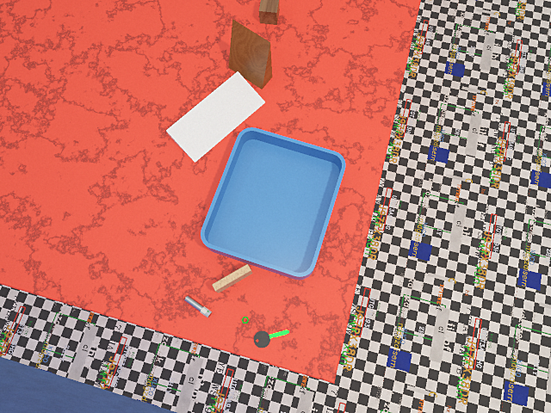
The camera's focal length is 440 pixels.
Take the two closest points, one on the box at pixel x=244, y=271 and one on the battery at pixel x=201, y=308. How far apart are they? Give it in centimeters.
3

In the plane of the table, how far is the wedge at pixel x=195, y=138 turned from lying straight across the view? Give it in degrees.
43

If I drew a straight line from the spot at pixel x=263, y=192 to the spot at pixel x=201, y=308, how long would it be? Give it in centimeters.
20

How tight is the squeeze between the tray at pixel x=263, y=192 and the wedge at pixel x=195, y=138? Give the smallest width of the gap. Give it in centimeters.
3

